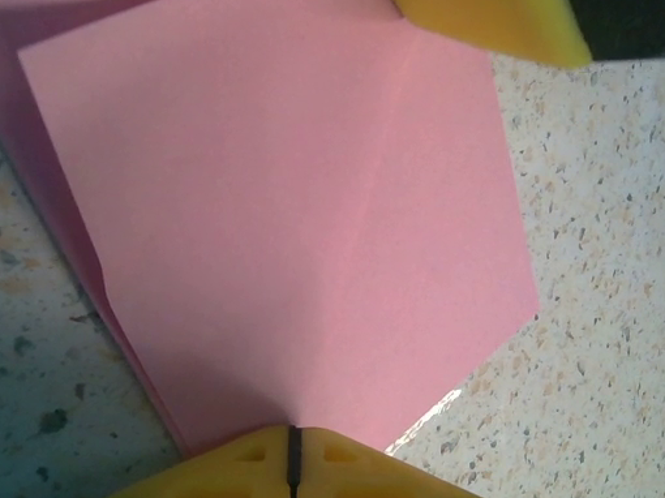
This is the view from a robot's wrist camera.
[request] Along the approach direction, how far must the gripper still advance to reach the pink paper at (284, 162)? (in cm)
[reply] 1.7
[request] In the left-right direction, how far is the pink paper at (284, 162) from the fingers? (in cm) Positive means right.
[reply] -0.2
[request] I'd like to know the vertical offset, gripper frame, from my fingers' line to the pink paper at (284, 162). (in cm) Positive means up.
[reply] +5.0
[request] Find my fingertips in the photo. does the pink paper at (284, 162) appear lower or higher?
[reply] higher
